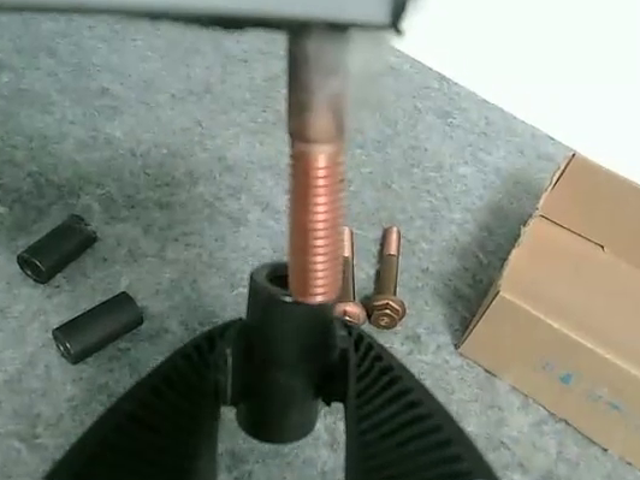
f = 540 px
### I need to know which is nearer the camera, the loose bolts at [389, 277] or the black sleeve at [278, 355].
the black sleeve

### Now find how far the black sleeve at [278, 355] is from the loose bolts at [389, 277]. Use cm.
about 19.0 centimetres

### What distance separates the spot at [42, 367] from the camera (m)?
about 0.226 metres

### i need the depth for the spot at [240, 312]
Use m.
about 0.267 metres

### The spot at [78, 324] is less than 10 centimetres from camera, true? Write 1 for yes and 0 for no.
0

